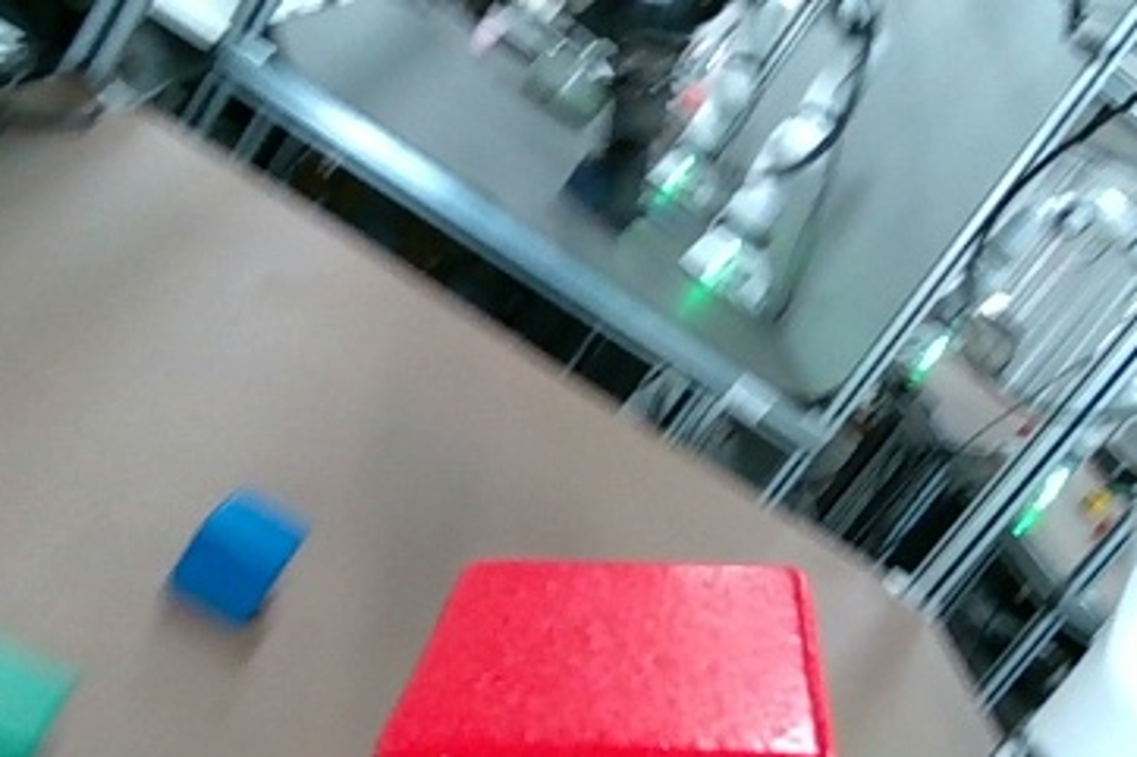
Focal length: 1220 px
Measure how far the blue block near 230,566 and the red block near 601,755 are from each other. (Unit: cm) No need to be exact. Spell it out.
Sixty-two centimetres.
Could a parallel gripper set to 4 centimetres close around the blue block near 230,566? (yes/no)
No.
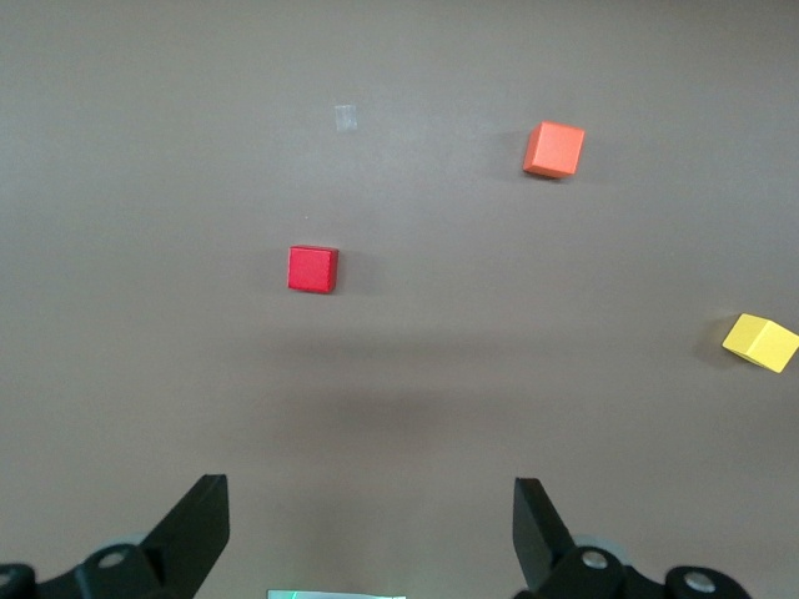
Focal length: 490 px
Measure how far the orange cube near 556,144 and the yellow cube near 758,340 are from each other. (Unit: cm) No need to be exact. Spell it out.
Thirty-four centimetres.
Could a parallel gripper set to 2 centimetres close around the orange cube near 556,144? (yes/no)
No.
